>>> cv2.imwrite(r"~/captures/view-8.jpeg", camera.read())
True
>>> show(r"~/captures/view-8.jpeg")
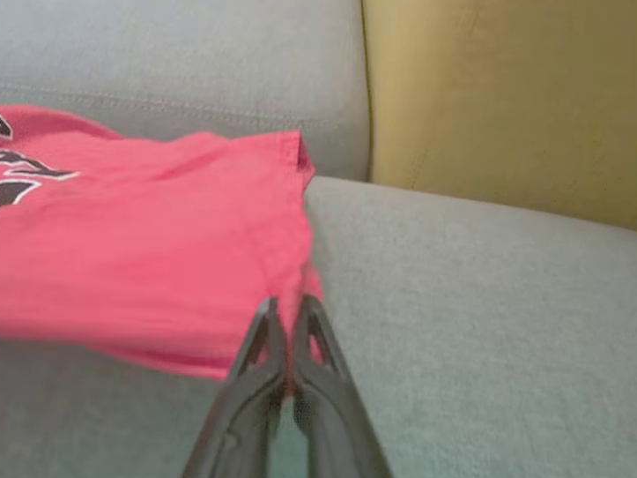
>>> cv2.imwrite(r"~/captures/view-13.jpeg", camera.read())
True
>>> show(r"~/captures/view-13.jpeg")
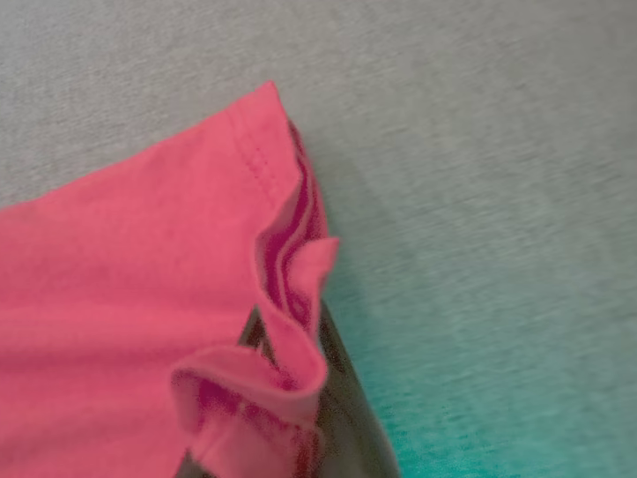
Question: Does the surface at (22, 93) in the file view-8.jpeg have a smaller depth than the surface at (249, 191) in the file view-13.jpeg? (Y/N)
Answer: N

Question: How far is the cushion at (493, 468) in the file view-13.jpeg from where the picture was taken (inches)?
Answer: 3.7 inches

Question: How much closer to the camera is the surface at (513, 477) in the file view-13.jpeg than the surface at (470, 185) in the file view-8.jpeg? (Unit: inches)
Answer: 12.3 inches

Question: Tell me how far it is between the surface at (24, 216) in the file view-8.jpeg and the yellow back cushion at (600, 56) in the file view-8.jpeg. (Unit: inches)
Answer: 14.7 inches

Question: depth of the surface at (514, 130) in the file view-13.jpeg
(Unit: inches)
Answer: 5.4 inches

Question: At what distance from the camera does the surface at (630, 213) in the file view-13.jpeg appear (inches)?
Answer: 4.7 inches

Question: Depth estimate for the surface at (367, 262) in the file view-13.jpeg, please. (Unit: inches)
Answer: 4.7 inches

